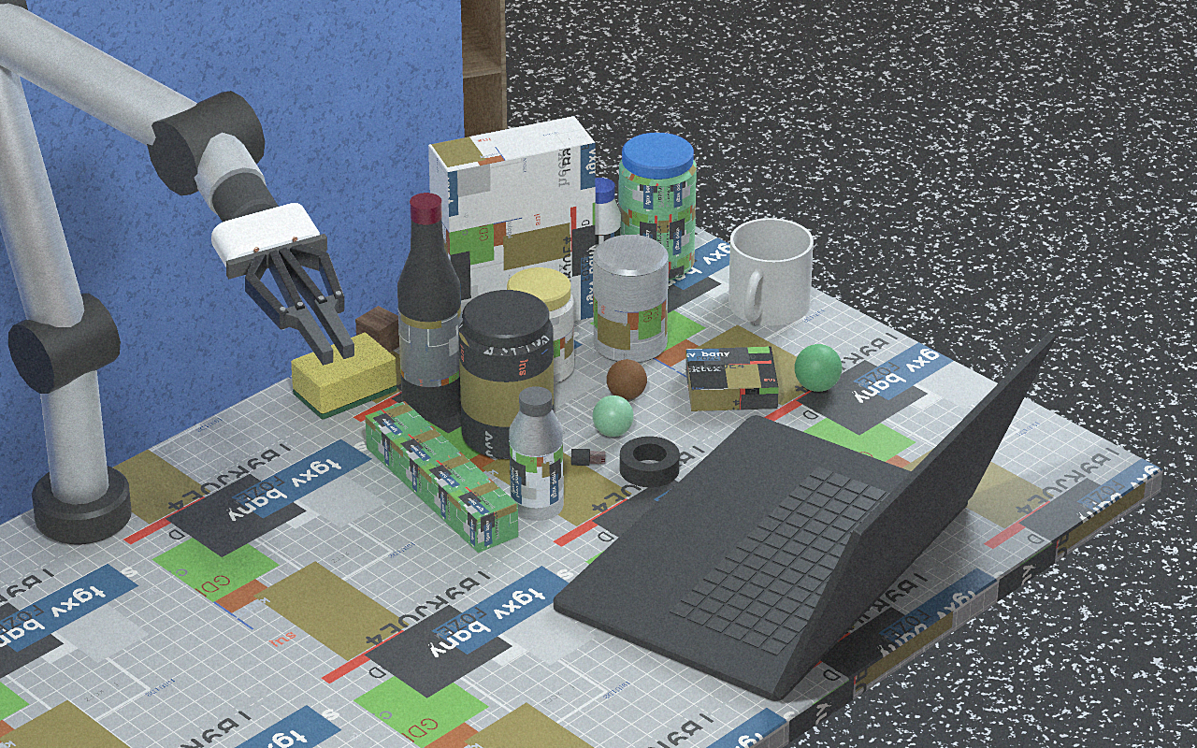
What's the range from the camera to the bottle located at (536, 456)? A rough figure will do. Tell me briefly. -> Maybe 10 feet.
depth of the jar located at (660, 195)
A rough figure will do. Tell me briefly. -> It's roughly 11 feet from the lens.
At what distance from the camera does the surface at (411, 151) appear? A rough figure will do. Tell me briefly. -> Estimated at 12 feet.
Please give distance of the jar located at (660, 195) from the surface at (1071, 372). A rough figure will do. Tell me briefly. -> About 5 feet.
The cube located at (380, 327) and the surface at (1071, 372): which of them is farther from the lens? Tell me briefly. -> The surface at (1071, 372) is further away.
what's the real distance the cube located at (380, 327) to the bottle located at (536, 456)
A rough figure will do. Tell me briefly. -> ~1 foot
